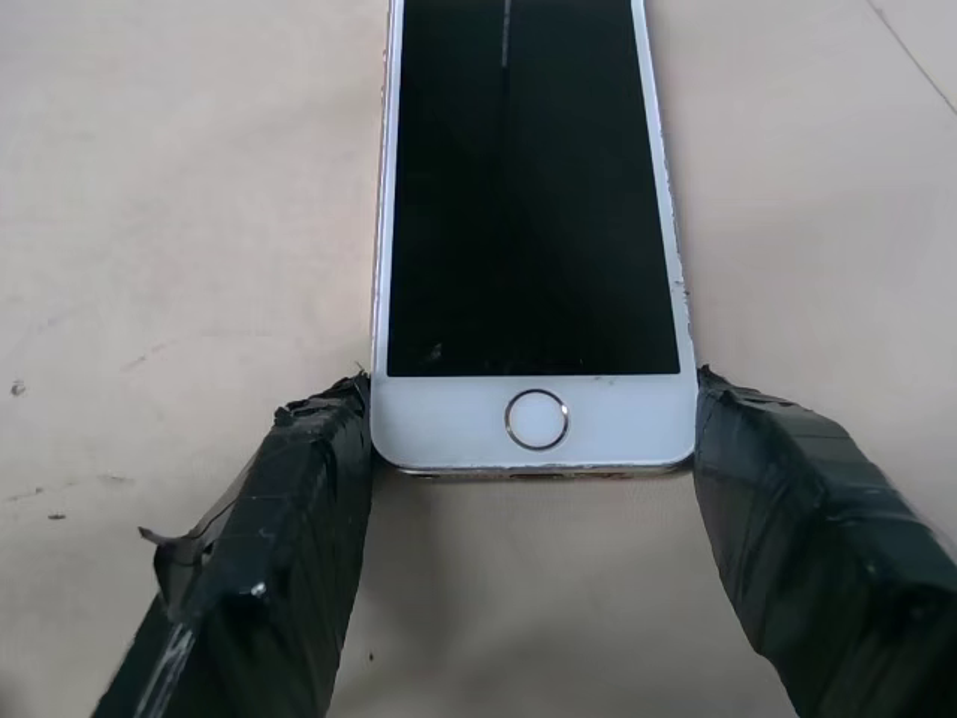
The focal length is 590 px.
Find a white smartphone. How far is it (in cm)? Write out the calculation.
Pixel: (533, 350)
Edge pixels: (379, 236), (675, 236)
Size in the image = 675 - 379 = 296 px
Actual size ≈ 5.2 cm
Depth = focal length · actual size / size in the image = 590 · 5.2 / 296 = 10.4 cm
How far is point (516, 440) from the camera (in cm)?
9.2
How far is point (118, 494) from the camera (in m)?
0.10
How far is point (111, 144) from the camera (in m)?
0.12
